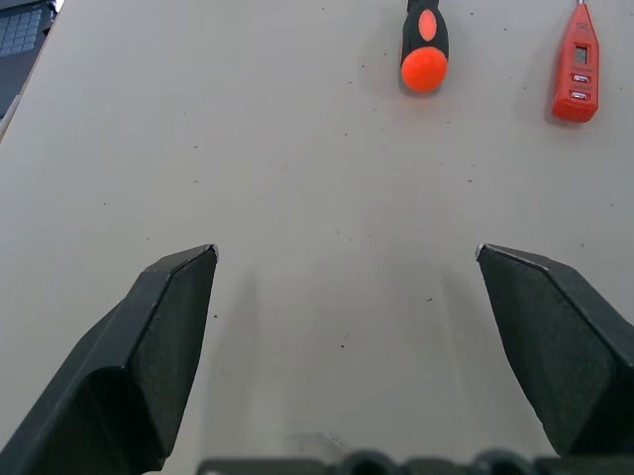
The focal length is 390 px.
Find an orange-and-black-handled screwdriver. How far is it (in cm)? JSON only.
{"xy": [426, 37], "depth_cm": 19.2}
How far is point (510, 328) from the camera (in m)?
0.09
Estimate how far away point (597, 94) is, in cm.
17.4
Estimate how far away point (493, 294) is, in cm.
9.8
